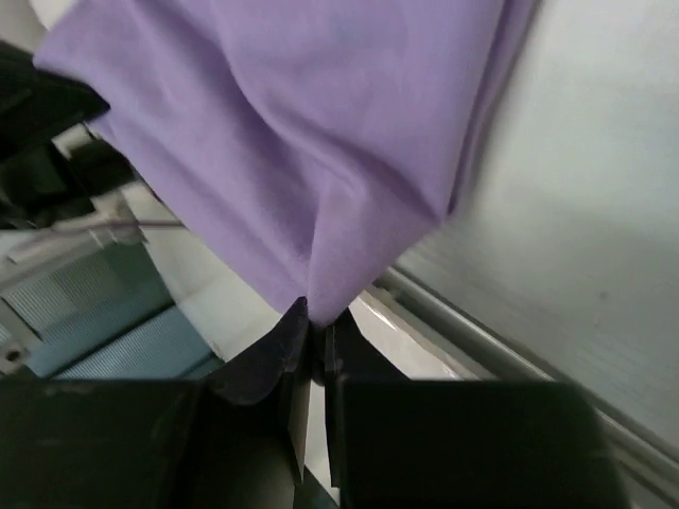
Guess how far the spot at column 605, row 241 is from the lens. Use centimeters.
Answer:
10.8 centimeters
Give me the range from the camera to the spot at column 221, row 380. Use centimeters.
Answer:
7.4 centimeters
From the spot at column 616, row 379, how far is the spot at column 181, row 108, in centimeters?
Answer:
20.2 centimeters
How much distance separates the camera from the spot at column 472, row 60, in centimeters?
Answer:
9.9 centimeters
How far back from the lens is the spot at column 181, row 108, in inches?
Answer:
7.5 inches
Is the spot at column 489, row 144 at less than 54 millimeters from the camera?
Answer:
no
